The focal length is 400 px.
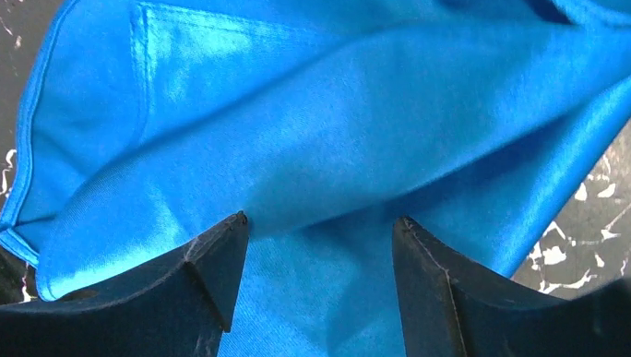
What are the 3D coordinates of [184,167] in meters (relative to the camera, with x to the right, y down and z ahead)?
(-0.052, -0.004, 0.162)

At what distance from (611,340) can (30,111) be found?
0.253m

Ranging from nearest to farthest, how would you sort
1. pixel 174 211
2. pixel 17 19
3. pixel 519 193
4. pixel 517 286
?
pixel 517 286 < pixel 519 193 < pixel 174 211 < pixel 17 19

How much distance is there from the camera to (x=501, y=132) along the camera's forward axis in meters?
0.115

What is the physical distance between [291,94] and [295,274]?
84 millimetres

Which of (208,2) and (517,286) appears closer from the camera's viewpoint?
(517,286)

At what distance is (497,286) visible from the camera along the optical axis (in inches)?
2.98

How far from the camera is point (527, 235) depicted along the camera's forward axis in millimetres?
136

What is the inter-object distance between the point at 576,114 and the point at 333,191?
0.081 m

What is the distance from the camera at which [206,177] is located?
6.25 inches

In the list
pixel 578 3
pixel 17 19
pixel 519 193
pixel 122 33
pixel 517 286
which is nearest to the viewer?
pixel 517 286

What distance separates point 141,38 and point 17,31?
9.6 cm

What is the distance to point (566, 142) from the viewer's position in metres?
0.123

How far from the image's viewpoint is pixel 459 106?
120mm

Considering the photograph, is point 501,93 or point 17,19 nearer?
point 501,93

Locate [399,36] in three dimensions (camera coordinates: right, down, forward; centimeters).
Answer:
(2.8, -4.6, 12.9)

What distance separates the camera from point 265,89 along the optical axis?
161 millimetres

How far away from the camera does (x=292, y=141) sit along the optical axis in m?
0.144

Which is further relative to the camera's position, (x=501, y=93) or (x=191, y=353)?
(x=501, y=93)

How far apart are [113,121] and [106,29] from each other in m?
0.043

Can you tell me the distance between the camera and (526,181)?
0.434 feet

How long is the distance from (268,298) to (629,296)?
174mm

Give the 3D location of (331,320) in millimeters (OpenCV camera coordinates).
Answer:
(7, 64, 181)
